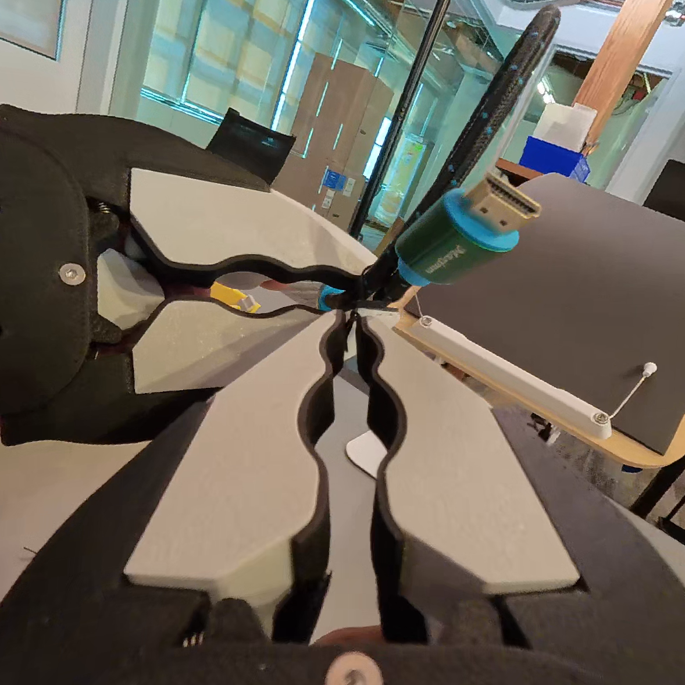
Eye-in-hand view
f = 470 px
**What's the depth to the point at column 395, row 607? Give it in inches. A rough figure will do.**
14

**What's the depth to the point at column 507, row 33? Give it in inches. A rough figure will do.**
160

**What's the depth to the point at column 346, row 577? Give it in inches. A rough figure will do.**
15

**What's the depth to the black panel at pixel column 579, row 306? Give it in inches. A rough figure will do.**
20

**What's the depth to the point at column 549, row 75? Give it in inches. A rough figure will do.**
163

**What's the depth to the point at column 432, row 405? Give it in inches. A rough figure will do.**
4

